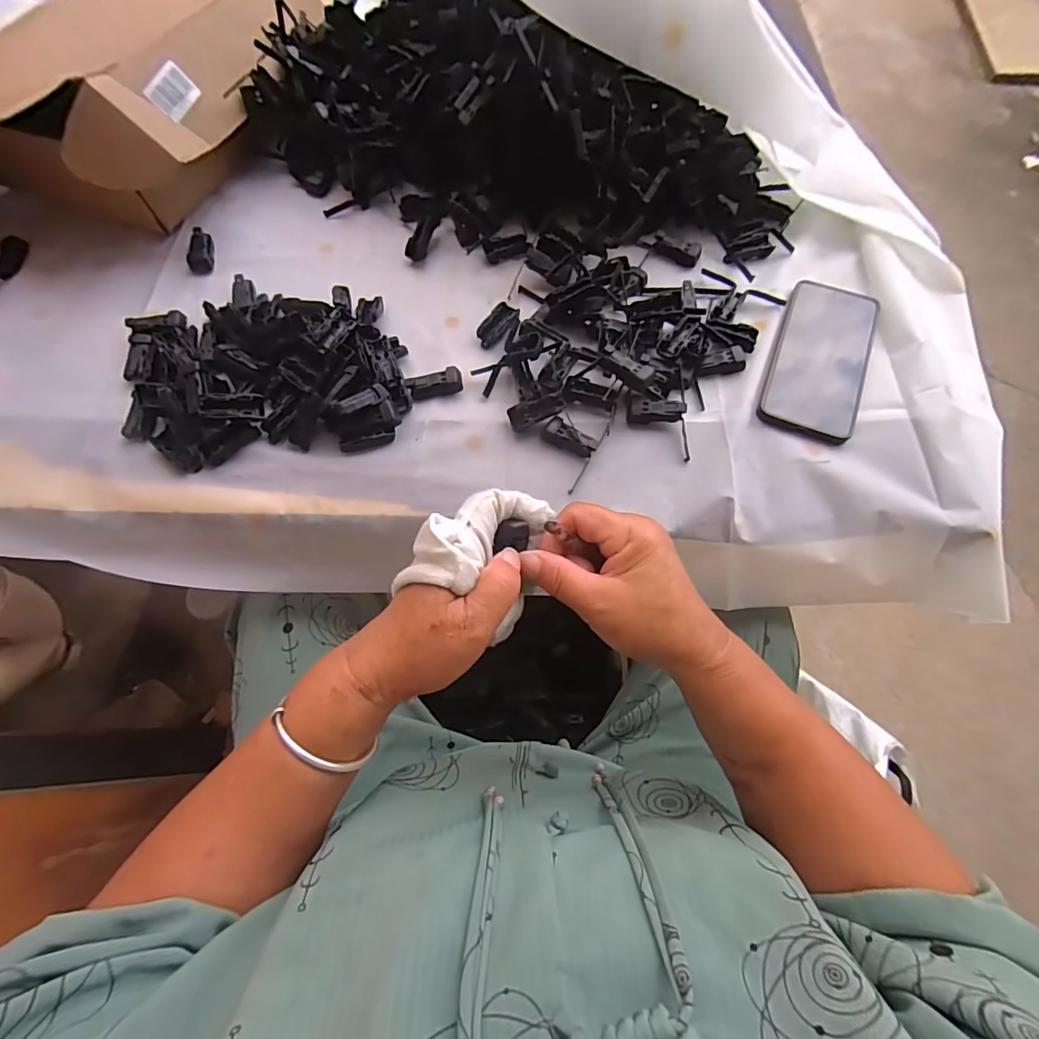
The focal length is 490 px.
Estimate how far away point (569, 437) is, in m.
0.406
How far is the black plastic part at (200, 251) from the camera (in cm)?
50.1
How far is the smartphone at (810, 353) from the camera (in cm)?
44.4
